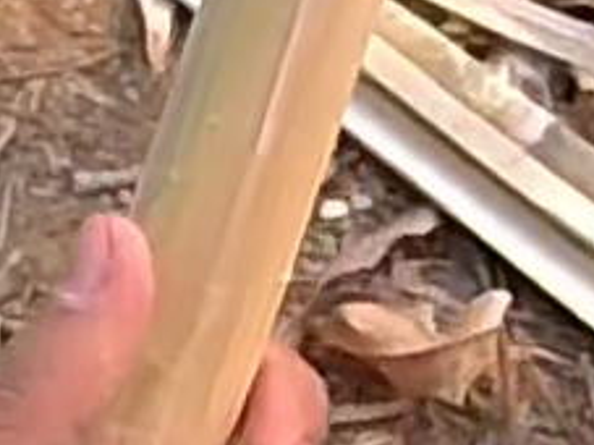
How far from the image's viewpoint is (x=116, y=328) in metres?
0.254

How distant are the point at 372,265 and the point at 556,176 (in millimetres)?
99

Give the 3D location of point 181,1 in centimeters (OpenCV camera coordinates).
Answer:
(-6.0, -11.4, 85.3)

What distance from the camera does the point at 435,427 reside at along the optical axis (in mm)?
763

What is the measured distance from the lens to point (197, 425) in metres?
0.270

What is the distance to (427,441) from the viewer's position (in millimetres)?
759

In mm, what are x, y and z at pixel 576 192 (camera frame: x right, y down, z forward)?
(134, -14, 808)

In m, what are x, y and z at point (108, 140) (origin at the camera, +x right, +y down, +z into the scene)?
(-0.094, -0.041, 0.824)

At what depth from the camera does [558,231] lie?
2.640 feet

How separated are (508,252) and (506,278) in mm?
13

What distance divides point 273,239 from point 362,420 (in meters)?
0.501

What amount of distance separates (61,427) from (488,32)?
25.25 inches

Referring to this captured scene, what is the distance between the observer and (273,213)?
26.9cm

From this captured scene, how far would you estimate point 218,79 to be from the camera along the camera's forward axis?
26.1cm

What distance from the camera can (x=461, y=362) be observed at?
74.7cm

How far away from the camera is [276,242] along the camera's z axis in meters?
0.271

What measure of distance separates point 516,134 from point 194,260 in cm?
57.1
